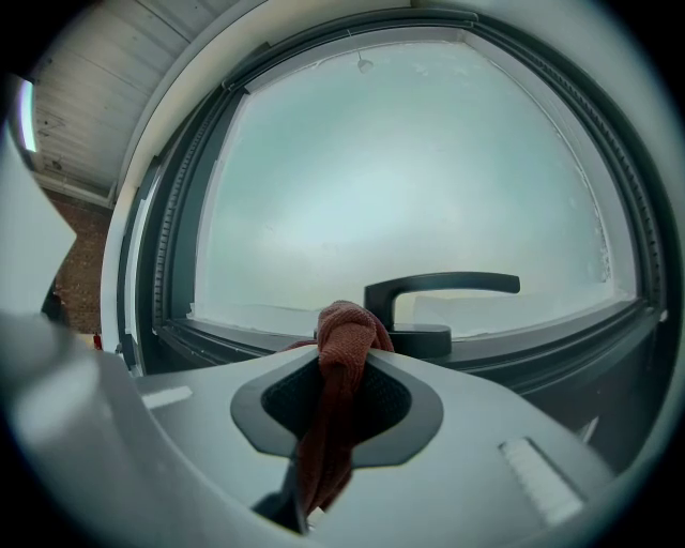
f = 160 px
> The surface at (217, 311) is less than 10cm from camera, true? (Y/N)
N
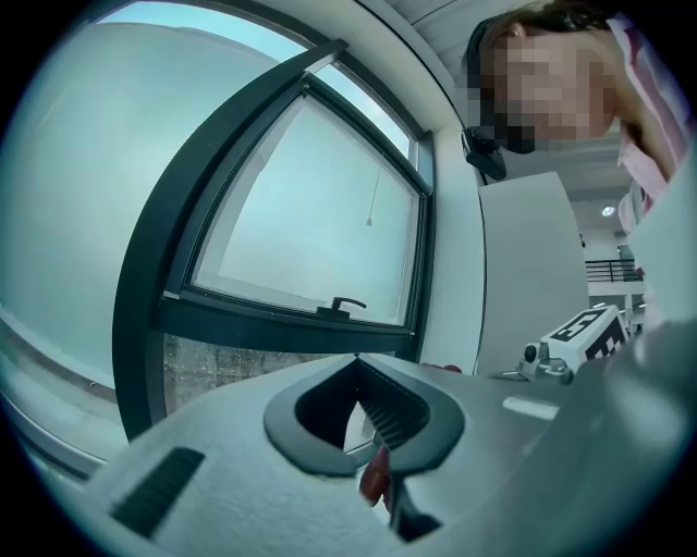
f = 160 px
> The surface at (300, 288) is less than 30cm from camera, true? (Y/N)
N
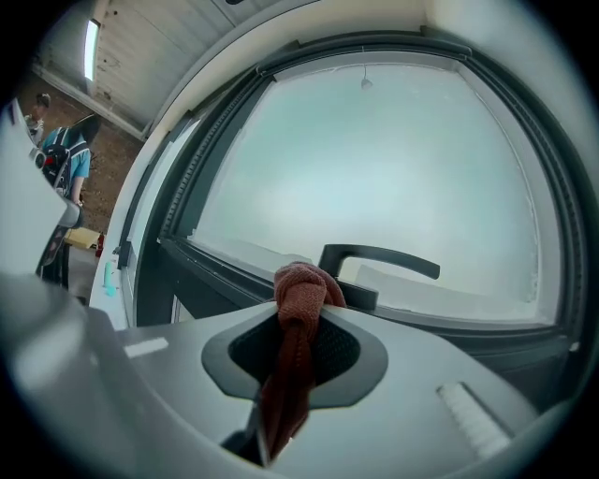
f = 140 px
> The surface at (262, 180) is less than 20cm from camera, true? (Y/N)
N
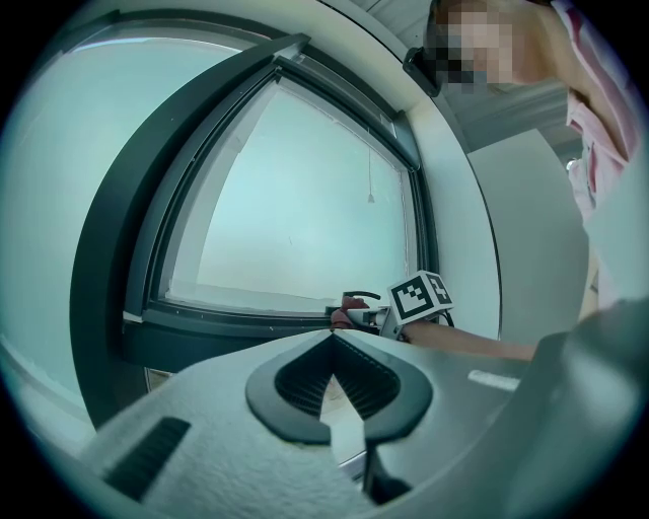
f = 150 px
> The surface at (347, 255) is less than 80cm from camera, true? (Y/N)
Y
